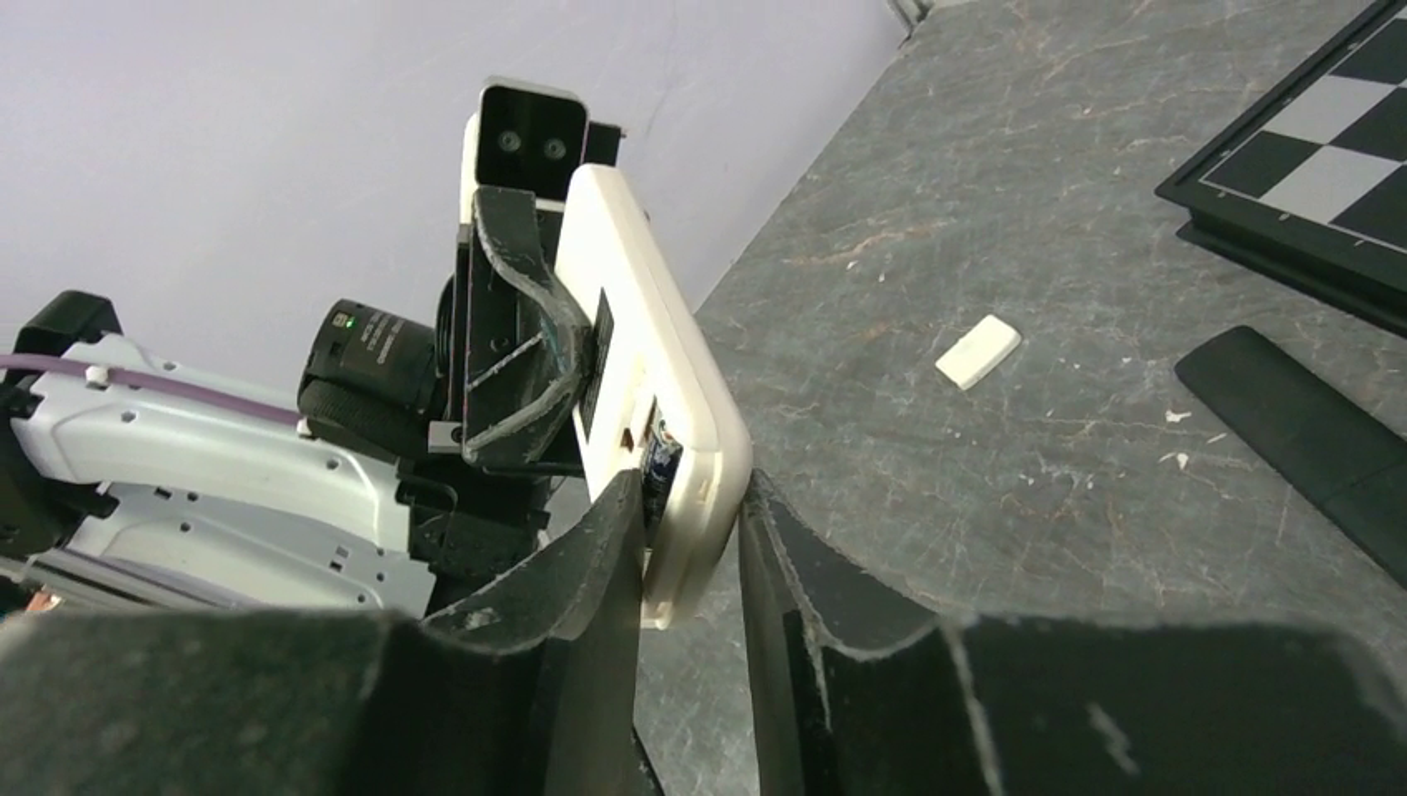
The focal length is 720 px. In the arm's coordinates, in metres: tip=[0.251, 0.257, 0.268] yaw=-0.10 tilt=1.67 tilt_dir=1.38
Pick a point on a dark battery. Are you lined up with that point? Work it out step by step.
Dark battery: pixel (661, 451)
Where the gripper would land if it went straight down: (692, 480)
Offset right in the image ≈ 0.007 m (measured parallel to the ground, though from here the point appears left of the landing spot)
Offset up in the image ≈ -0.007 m (measured parallel to the ground, though from here the point appears above the landing spot)
Image right, in the arm's axes = (cos(yaw), sin(yaw)) = (cos(-0.10), sin(-0.10)) = (0.995, -0.100)
Image up, in the arm's axes = (-sin(yaw), cos(yaw)) = (0.100, 0.995)
Move = offset right × image right + offset up × image up = 0.007 × (0.995, -0.100) + (-0.007) × (0.100, 0.995) = (0.006, -0.008) m
Target = tip + move = (0.251, 0.257) + (0.006, -0.008) = (0.257, 0.249) m
Length of the move = √(0.006² + (-0.008)²) = 0.010 m
Lined up (within 0.02 m)? 0.010 < 0.02, so yes
